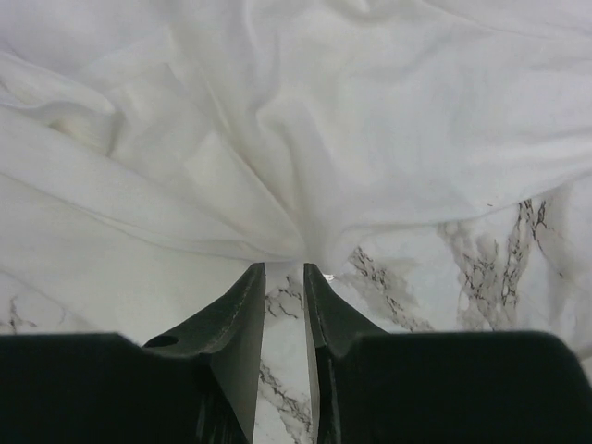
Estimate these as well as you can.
What's the lateral misalignment of the white cloth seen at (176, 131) relative to the jaws? 5.3 centimeters left
how far till the fingertips are even with the white cloth 6.7 centimeters
